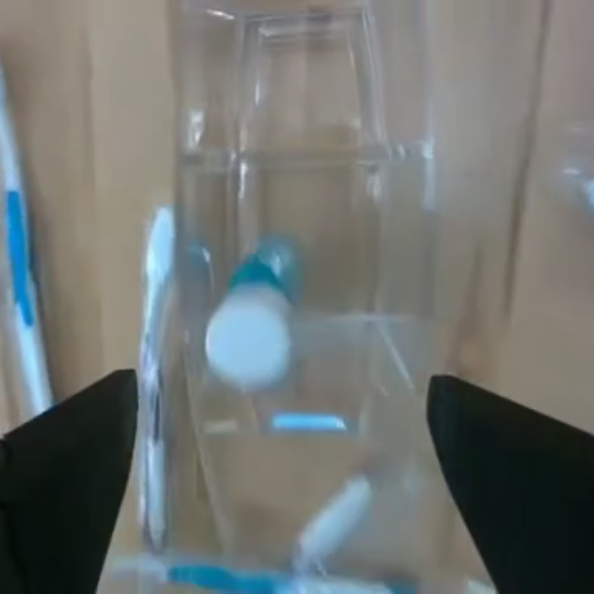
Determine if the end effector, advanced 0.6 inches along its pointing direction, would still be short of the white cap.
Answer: Yes
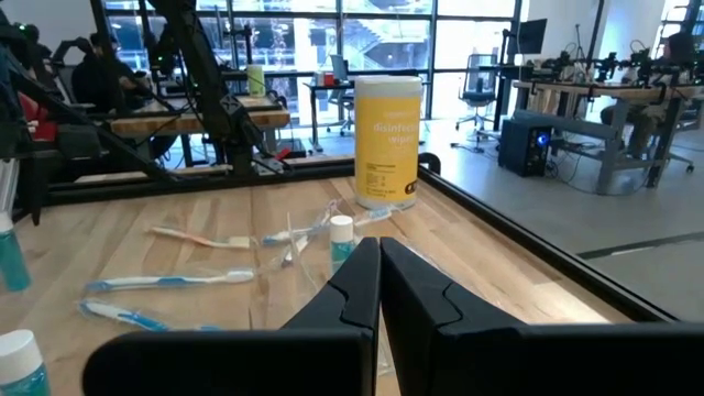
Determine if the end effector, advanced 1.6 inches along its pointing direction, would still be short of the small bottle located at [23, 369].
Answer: Yes
